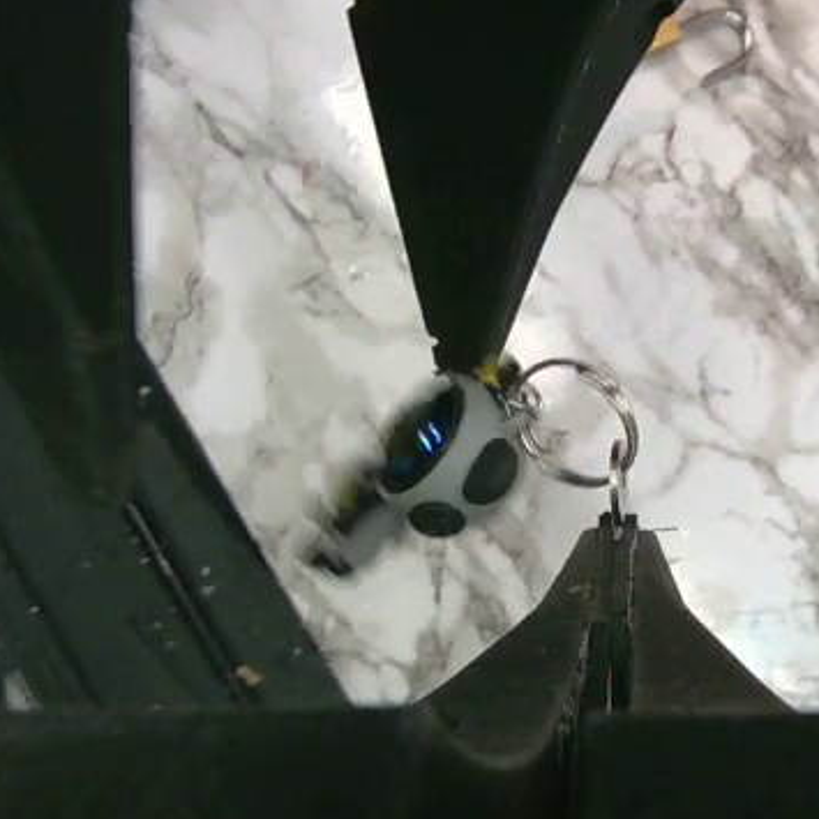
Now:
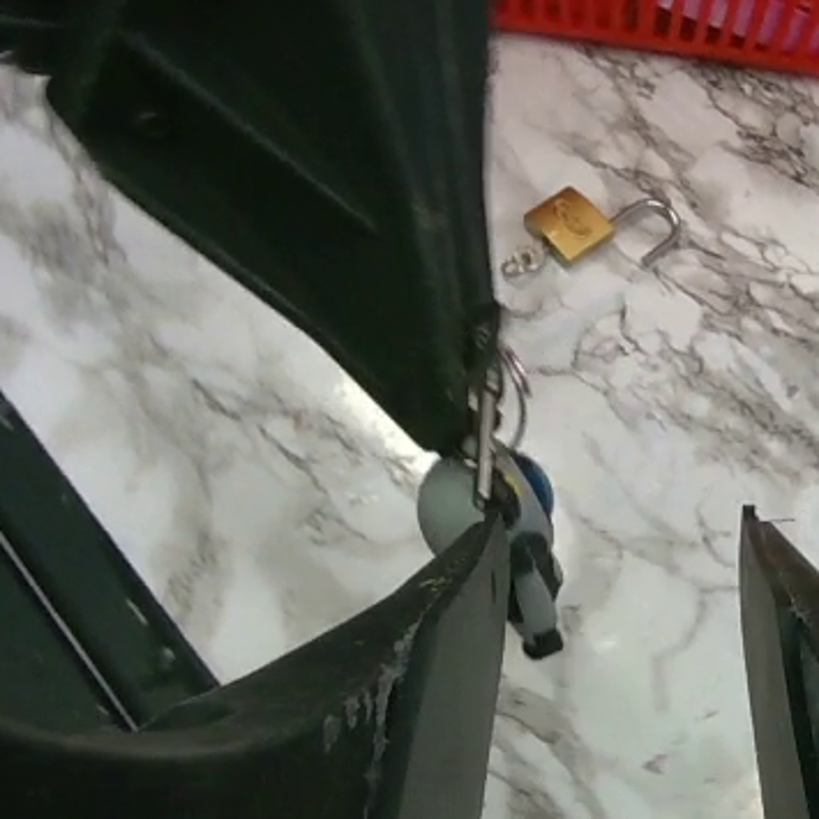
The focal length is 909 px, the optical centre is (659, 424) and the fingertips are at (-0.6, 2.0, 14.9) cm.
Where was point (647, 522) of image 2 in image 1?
[649, 363]
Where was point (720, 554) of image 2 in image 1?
[715, 412]
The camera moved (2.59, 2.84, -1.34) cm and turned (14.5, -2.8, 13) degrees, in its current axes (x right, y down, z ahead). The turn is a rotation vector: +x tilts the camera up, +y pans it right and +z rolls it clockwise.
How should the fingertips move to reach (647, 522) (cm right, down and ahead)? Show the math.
In image 1: (649, 363)
Lens distortion: small
With the camera's turn undone = (649, 363) rotated by (-14.5, 2.8, -13) degrees = (706, 592)
Disparity in y = 592 - 522 = 70 px
Pixels from centre = 592 - 424 = 168 px
Depth = (focal length * move down - pixels from centre * move ahead) / disparity = (909 * 2.84 - 168 * (-1.34)) / 70 = (2581.56 - (-225.12)) / 70 = 2806.68 / 70 = 40.1 cm
Right of the camera = (x - centre x) * depth / focal length = (647 - 659) * 40.1 / 909 = -0.5 cm
Down from the camera = (y - centre y) * depth / focal length = (522 - 424) * 40.1 / 909 = 4.3 cm
From the fingertips = (right, down, depth) - fingertips = (-0.5, 4.3, 40.1) - (-0.6, 2.0, 14.9) = (0.1, 2.3, 25.2) cm
Between the fingers? no
